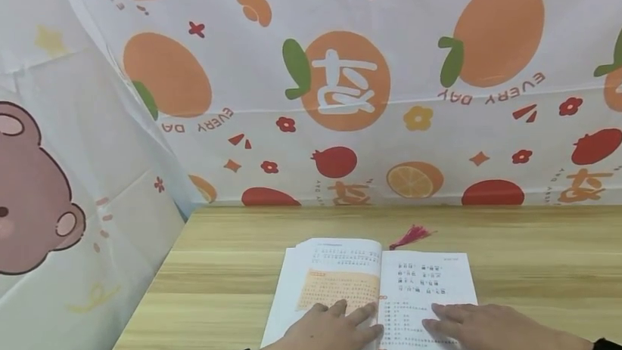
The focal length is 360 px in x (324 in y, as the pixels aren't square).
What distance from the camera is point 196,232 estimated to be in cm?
65.9

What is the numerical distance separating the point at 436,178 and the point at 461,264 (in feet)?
0.56

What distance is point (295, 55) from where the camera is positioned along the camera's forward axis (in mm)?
479

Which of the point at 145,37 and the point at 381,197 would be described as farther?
the point at 381,197

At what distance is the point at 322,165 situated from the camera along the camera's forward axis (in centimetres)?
61.0

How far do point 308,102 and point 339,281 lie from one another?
28.7 centimetres

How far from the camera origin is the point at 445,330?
399 mm

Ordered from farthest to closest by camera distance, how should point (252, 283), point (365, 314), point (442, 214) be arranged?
point (442, 214), point (252, 283), point (365, 314)

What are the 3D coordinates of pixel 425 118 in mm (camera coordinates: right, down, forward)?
(169, -93, 524)

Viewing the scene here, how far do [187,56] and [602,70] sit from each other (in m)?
0.54

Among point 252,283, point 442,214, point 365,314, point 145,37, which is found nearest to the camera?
point 365,314

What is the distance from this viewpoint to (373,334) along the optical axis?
0.39m

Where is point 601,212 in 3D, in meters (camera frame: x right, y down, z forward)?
(0.519, 0.073, 0.587)

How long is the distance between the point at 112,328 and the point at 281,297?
0.24m

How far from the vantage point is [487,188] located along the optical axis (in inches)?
24.21

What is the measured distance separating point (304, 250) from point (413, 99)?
0.30 metres

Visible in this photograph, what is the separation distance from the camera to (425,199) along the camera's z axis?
656 millimetres

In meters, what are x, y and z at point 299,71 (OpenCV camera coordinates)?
(-0.014, -0.151, 0.492)

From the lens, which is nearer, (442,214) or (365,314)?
(365,314)

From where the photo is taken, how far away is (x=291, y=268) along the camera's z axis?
1.780 ft

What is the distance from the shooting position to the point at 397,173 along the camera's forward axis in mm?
604

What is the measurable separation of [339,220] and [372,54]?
0.33 metres

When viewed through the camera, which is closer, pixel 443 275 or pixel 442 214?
pixel 443 275
